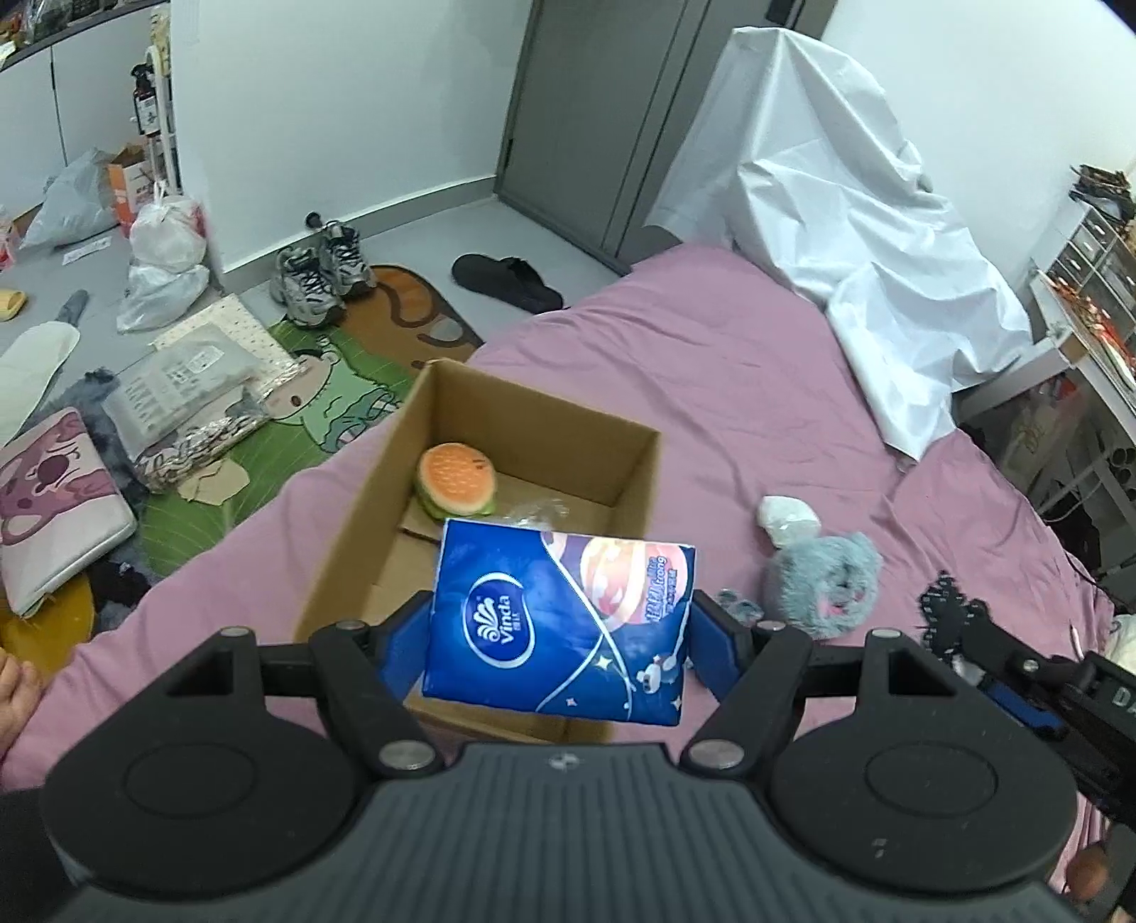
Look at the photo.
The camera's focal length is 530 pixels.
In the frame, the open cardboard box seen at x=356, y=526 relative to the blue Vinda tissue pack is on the left.
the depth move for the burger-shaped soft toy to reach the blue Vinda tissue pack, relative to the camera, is closer
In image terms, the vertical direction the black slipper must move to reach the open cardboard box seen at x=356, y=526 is down.
